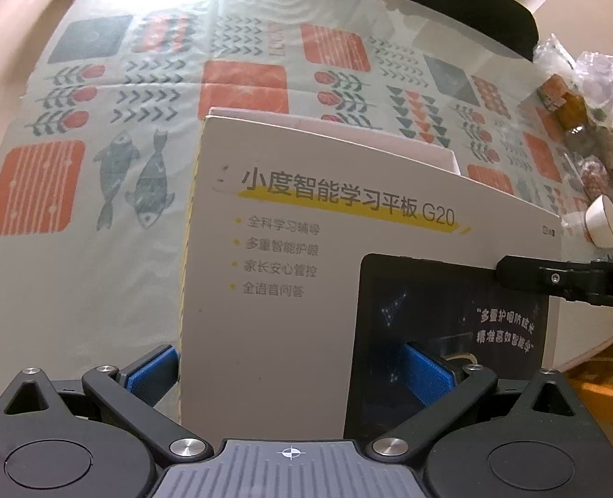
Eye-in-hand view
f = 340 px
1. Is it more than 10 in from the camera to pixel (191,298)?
nope
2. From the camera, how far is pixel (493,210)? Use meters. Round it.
0.17 m
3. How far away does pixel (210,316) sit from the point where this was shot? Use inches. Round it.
5 in
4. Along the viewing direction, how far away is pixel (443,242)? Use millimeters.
155 mm
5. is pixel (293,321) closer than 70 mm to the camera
nope
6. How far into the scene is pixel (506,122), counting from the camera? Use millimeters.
534 mm
